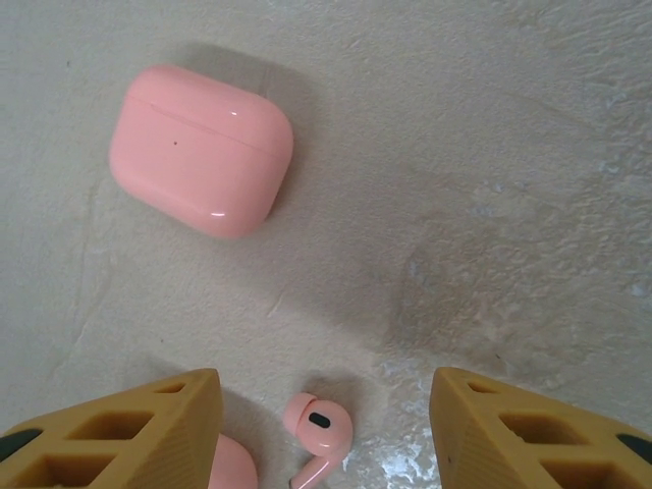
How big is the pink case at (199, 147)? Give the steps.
Physical size ≈ 4.3 cm
Edge pixels: (172, 216), (225, 85)
Apparent size = √((225 - 172)² + (216 - 85)²) = 141 px
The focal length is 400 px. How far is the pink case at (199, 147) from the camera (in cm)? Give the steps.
Depth = focal length × physical size / apparent size = 400 × 4.3 / 141 = 12.2 cm
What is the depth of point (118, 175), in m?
0.129
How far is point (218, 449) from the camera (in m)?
0.122
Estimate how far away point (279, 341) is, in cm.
13.1
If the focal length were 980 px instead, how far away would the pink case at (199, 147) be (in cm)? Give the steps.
Depth = focal length × physical size / apparent size = 980 × 4.3 / 141 = 29.9 cm
